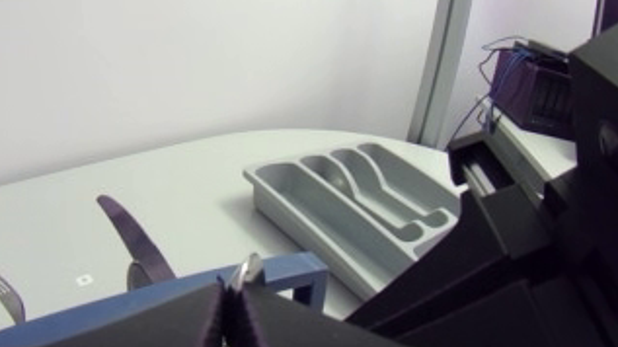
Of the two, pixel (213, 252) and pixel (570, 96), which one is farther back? pixel (570, 96)
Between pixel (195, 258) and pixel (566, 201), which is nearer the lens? pixel (566, 201)
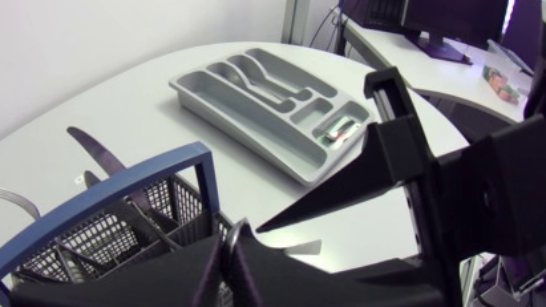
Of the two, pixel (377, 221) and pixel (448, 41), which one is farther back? pixel (448, 41)
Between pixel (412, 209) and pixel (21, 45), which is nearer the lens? pixel (412, 209)
